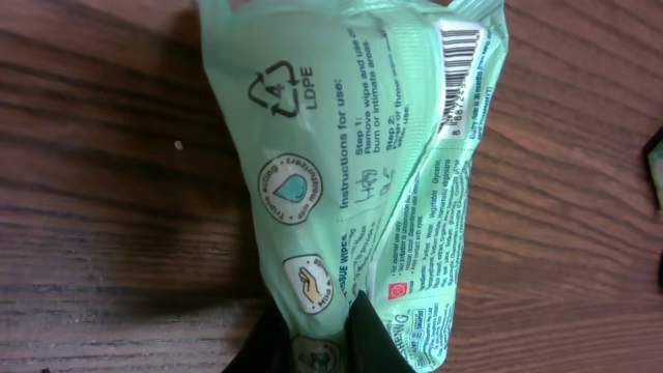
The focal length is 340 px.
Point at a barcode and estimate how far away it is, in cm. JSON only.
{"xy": [459, 39], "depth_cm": 8.9}
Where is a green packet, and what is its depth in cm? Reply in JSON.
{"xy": [353, 81], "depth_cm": 6.9}
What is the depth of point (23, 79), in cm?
7.1
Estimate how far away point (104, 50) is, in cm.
7.6
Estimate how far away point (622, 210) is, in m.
0.173
